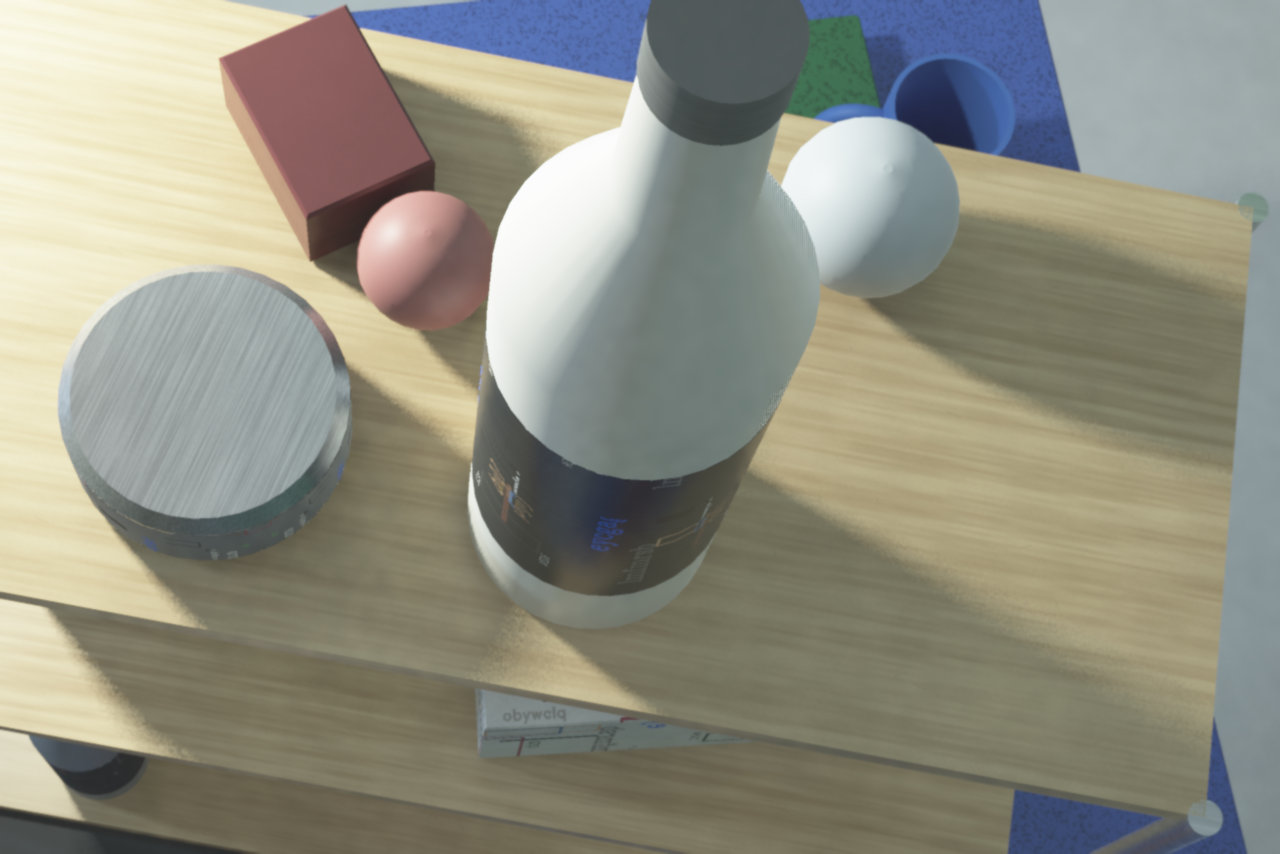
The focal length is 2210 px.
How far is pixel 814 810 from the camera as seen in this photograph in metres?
0.903

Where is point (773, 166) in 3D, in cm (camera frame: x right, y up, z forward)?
(4.4, 8.6, 72.8)

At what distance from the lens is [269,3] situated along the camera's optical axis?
2.203 metres

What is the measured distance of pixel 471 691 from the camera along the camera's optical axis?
90.5cm

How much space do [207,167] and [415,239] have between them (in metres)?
0.089

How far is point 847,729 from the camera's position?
0.669 meters

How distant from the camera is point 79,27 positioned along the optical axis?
718mm

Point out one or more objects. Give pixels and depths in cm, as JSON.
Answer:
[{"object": "can", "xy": [206, 411], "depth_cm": 64.4}, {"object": "block", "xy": [325, 128], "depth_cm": 67.8}]

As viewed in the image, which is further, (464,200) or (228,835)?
(228,835)

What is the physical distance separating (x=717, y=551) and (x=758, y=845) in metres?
0.252

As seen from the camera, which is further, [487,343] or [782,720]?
[782,720]

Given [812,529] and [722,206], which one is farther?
[812,529]

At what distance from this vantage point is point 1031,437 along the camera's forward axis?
706 mm

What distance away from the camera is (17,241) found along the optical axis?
69.2cm

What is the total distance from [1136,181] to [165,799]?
4.652 feet

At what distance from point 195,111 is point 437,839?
20.31 inches

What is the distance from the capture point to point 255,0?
220.2 centimetres

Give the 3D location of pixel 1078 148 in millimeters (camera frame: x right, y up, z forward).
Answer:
(446, 283, 2245)
